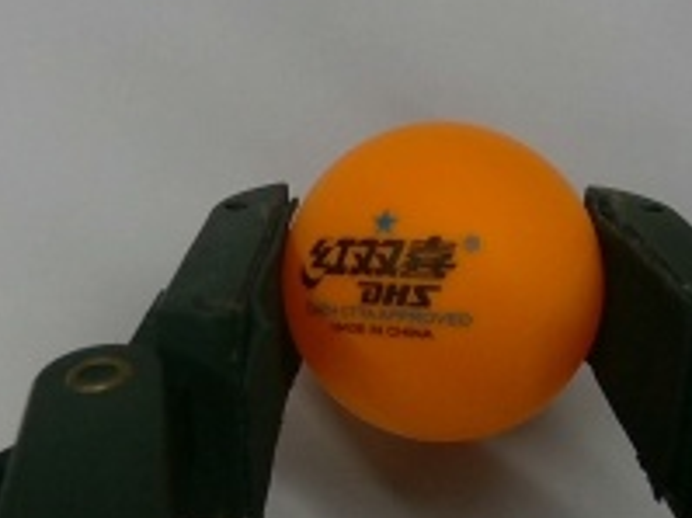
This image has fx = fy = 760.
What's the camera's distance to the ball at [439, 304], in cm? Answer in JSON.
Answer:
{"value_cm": 6.8}
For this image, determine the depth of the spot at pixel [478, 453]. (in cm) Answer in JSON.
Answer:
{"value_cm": 11.7}
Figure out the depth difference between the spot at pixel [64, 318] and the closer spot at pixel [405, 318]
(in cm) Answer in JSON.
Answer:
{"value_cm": 5.1}
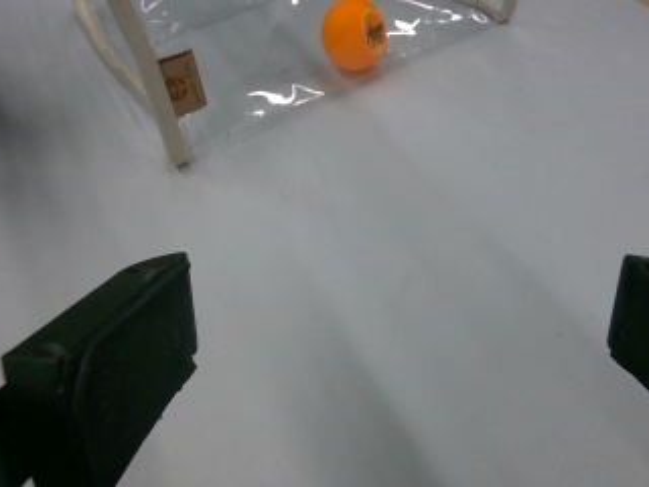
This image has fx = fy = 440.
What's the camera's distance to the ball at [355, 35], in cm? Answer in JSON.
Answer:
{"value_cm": 25.4}
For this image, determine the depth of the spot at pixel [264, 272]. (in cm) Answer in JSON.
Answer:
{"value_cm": 21.0}
